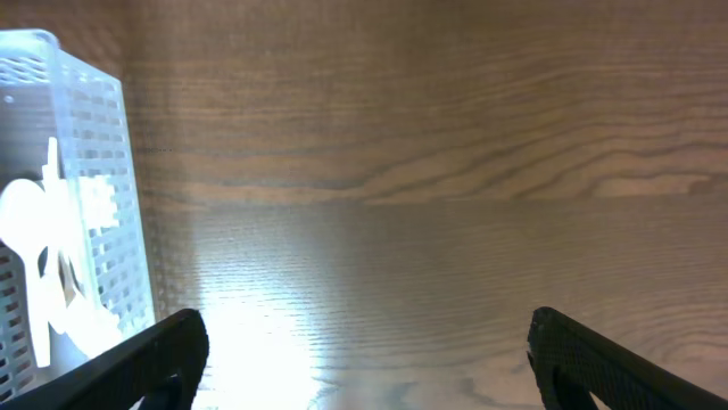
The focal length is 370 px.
At what distance from the camera does pixel [602, 302] appear? Round it.
37 cm
I'd like to know the distance between pixel [602, 302] and pixel [247, 106]. Round it.
39 cm
Estimate, in the real 3D scene, the distance from pixel [159, 312] to pixel [38, 122]. Round it.
19 cm
